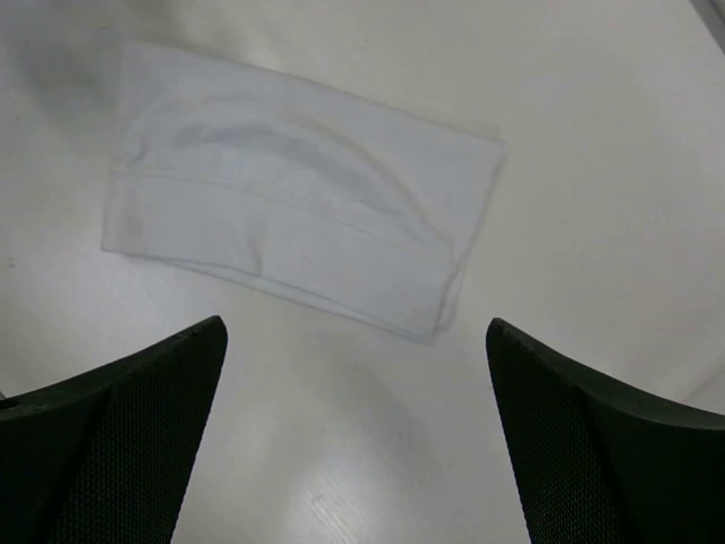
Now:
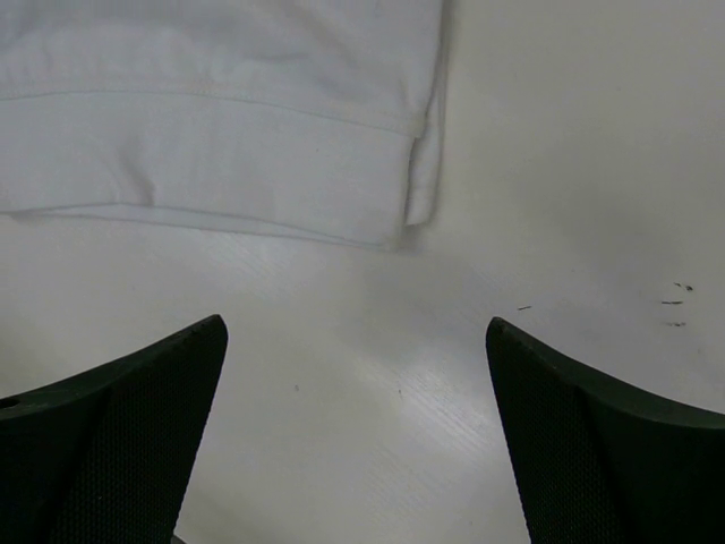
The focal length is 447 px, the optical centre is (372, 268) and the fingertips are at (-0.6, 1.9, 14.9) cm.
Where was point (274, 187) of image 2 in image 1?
[355, 283]
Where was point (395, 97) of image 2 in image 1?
[447, 250]
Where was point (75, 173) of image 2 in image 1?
[205, 240]
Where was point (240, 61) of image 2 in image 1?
[353, 202]
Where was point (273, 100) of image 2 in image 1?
[370, 231]
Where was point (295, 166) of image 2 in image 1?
[373, 273]
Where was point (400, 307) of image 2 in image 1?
[419, 381]
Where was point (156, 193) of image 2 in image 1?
[265, 268]
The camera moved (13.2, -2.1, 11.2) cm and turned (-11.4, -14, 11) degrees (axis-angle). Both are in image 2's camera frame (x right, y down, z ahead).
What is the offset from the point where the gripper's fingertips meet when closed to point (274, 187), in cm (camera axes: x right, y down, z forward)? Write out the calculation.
Match in image 1: (355, 283)
Lens distortion: small
With the camera's turn undone = (355, 283) rotated by (11.4, 14, -11) degrees = (460, 185)
Parallax in x = 460 − 274 = 186 px
Pixels from centre = 460 − 372 = 88 px
Depth = (focal length × move right − pixels from centre × move ahead) / parallax = (447 × 13.2 − 88 × 11.2) / 186 = (5900.4 − 985.6) / 186 = 4914.8 / 186 = 26.4 cm
Right of the camera = (x − centre x) × depth / focal length = (274 − 372) × 26.4 / 447 = -5.8 cm
Down from the camera = (y − centre y) × depth / focal length = (187 − 268) × 26.4 / 447 = -4.8 cm
From the fingertips = (right, down, depth) − fingertips = (-5.8, -4.8, 26.4) − (-0.6, 1.9, 14.9) = (-5.2, -6.7, 11.5) cm
If I closed now, would that point be between the fingertips? no
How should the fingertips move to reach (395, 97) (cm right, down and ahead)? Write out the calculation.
Match in image 1: (447, 250)
Lens distortion: small
With the camera's turn undone = (447, 250) rotated by (11.4, 14, -11) degrees = (556, 127)
Parallax in x = 556 − 395 = 161 px
Pixels from centre = 556 − 372 = 184 px
Depth = (focal length × move right − pixels from centre × move ahead) / parallax = (447 × 13.2 − 184 × 11.2) / 161 = (5900.4 − 2060.8) / 161 = 3839.6 / 161 = 23.8 cm
Right of the camera = (x − centre x) × depth / focal length = (395 − 372) × 23.8 / 447 = 1.2 cm
Down from the camera = (y − centre y) × depth / focal length = (97 − 268) × 23.8 / 447 = -9.1 cm
From the fingertips = (right, down, depth) − fingertips = (1.2, -9.1, 23.8) − (-0.6, 1.9, 14.9) = (1.8, -11.0, 8.9) cm
If I closed now, would that point be between the fingertips? no
